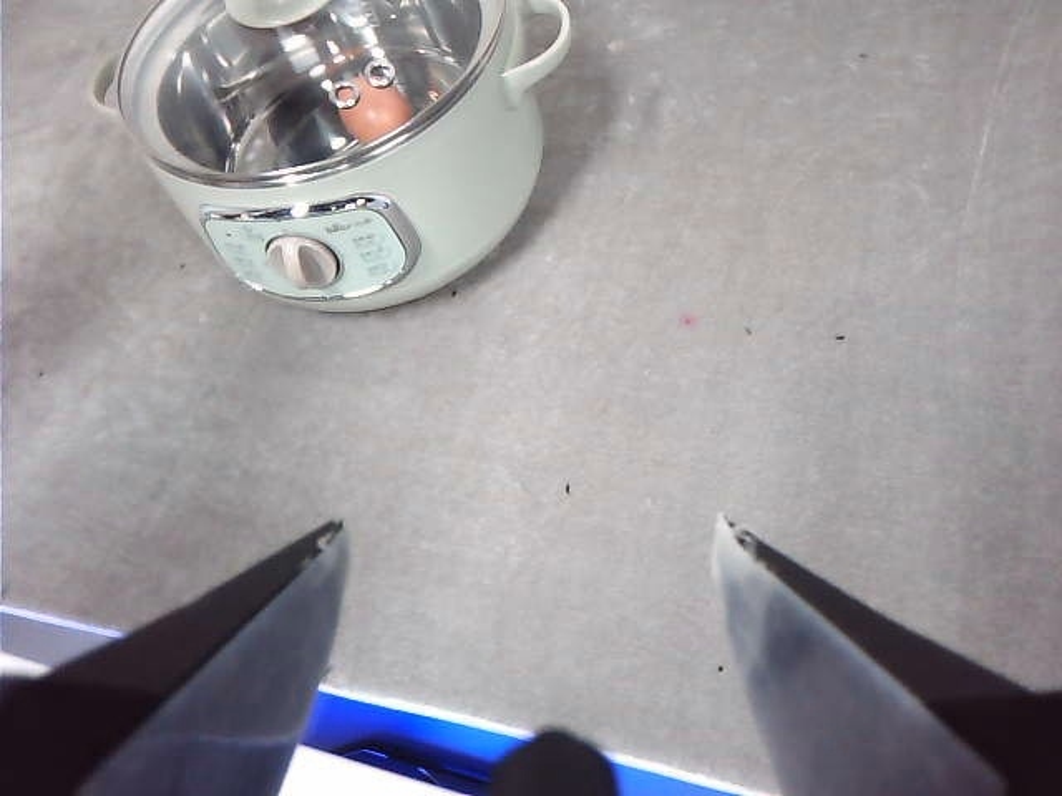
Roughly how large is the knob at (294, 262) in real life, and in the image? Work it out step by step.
Real size ≈ 3.8 cm
Opposite edges: (269, 262), (337, 262)
Size in pixels = 337 − 269 = 68 px
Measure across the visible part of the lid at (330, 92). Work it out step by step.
Real size ≈ 20.0 cm
Opposite edges: (118, 92), (462, 92)
Size in pixels = 462 − 118 = 344 px
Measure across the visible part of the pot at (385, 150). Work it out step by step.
Real size ≈ 22.7 cm
Opposite edges: (146, 155), (540, 155)
Size in pixels = 540 − 146 = 394 px
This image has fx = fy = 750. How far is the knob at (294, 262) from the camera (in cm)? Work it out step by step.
Distance from the camera = focal length × real size / size in pixels = 750 × 3.8 / 68 = 41.9 cm
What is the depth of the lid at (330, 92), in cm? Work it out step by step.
Distance from the camera = focal length × real size / size in pixels = 750 × 20.0 / 344 = 43.6 cm
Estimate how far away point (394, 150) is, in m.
0.385
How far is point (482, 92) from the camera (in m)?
0.408
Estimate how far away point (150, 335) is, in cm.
52.8
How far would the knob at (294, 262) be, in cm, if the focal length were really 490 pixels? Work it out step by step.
Distance from the camera = focal length × real size / size in pixels = 490 × 3.8 / 68 = 27.4 cm
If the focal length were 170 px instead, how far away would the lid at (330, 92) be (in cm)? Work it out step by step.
Distance from the camera = focal length × real size / size in pixels = 170 × 20.0 / 344 = 9.9 cm
